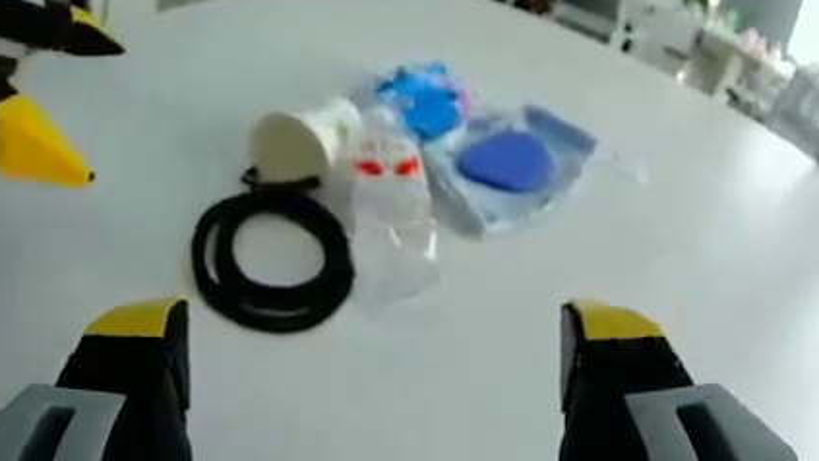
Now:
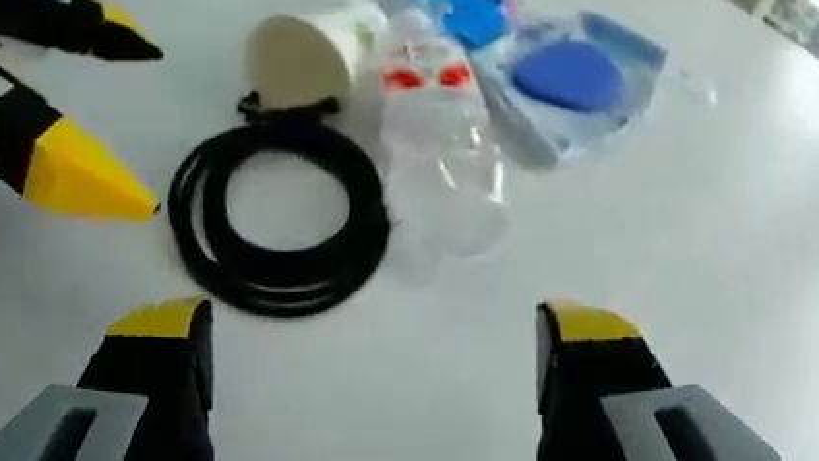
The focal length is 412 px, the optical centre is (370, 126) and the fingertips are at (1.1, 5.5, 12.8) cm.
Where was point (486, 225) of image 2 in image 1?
[423, 277]
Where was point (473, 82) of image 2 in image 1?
[421, 172]
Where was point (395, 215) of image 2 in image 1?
[357, 266]
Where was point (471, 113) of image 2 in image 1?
[417, 195]
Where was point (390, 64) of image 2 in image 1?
[360, 155]
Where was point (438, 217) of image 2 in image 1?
[388, 269]
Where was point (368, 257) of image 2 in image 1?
[335, 295]
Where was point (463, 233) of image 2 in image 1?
[405, 281]
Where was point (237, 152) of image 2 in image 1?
[241, 213]
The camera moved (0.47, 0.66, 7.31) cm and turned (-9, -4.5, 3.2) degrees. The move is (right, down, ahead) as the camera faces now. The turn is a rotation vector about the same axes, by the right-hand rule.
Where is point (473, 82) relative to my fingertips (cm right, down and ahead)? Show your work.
Match in image 1: (421, 172)
Lens distortion: too large to triangulate
Estimated depth ≈ 20.4 cm
Right of the camera ≈ 5.2 cm
Down from the camera ≈ -2.3 cm
From the fingertips = (right, down, depth) - fingertips = (5.2, -2.3, 20.4) - (1.1, 5.5, 12.8) = (4.1, -7.8, 7.6) cm
Between the fingers? no
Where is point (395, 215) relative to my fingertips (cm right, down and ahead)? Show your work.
Match in image 1: (357, 266)
Lens distortion: too large to triangulate
Estimated depth ≈ 18.4 cm
Right of the camera ≈ 1.2 cm
Down from the camera ≈ 4.1 cm
From the fingertips = (right, down, depth) - fingertips = (1.2, 4.1, 18.4) - (1.1, 5.5, 12.8) = (0.1, -1.4, 5.6) cm
Between the fingers? no
